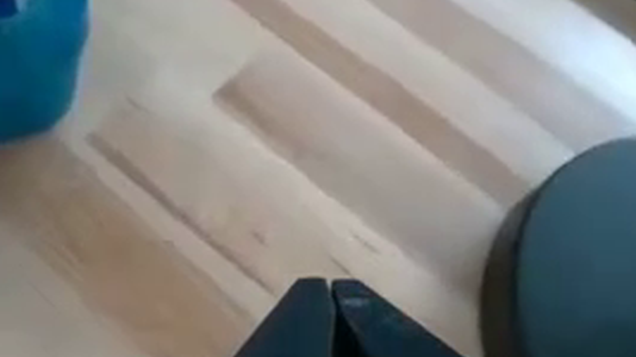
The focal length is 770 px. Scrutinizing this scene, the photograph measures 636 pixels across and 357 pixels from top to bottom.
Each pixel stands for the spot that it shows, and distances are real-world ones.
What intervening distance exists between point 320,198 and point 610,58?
0.158 metres

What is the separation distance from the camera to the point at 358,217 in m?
0.299

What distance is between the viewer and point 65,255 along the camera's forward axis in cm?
26.7

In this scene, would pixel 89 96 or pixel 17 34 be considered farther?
pixel 89 96

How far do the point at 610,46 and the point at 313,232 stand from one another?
174 millimetres

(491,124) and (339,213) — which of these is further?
(491,124)

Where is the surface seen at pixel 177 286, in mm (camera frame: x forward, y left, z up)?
(271, 50, -38)

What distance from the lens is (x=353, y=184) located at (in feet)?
0.999

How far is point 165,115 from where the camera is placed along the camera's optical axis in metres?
0.299

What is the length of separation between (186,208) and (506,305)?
4.67 inches

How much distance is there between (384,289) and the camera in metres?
0.288

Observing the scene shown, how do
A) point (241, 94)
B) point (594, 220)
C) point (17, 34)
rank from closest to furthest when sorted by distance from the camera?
1. point (17, 34)
2. point (594, 220)
3. point (241, 94)

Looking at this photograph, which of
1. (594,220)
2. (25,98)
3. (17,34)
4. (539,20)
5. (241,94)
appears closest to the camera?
(17,34)

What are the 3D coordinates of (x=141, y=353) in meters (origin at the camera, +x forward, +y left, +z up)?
(0.258, 0.060, -0.059)

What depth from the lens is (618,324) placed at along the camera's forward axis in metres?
0.272

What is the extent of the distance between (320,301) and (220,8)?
0.251m

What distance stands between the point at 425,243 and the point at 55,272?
5.39 inches

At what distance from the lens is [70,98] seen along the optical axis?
282mm

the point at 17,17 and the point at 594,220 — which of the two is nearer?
the point at 17,17

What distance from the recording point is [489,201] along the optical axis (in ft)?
1.031

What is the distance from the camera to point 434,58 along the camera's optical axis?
1.116ft

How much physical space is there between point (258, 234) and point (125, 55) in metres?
0.092

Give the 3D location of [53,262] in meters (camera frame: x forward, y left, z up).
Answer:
(0.265, 0.093, -0.030)
